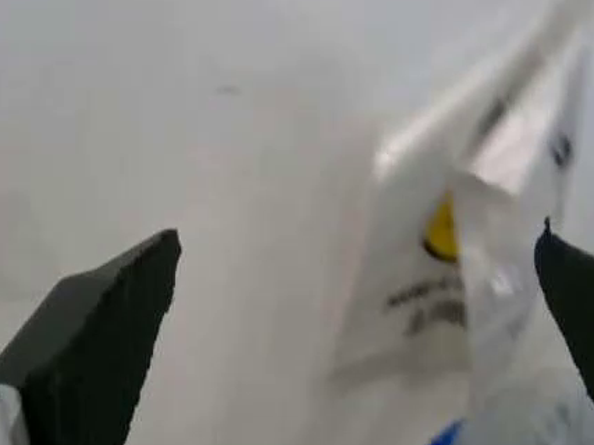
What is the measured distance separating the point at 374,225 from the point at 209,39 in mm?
171

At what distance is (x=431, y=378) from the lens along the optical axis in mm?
580

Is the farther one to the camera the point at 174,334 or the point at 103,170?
the point at 174,334

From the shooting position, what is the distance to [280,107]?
0.350m

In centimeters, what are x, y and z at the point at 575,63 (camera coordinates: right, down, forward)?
(21.7, -9.3, 34.4)

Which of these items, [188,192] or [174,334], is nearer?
[188,192]

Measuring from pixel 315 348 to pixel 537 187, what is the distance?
10.08 inches

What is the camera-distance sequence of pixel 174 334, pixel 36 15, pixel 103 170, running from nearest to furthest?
pixel 36 15, pixel 103 170, pixel 174 334

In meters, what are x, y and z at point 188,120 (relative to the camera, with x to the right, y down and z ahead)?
(-0.080, -0.057, 0.340)

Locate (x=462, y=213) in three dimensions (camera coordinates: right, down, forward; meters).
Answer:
(0.151, -0.006, 0.405)

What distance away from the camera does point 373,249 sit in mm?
397

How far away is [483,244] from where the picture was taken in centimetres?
40.6

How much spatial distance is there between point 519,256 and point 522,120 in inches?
4.01

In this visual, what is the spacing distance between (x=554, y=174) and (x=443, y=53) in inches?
5.27

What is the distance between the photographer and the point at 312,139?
1.208 feet

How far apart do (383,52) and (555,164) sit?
174mm

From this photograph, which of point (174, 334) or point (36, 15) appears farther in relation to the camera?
point (174, 334)

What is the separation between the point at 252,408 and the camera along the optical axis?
53.3 cm

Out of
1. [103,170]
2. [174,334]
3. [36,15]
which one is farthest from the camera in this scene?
[174,334]

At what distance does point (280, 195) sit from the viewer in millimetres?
389

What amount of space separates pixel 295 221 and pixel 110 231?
0.154m

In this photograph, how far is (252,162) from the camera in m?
0.368

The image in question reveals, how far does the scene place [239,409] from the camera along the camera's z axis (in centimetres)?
53.0
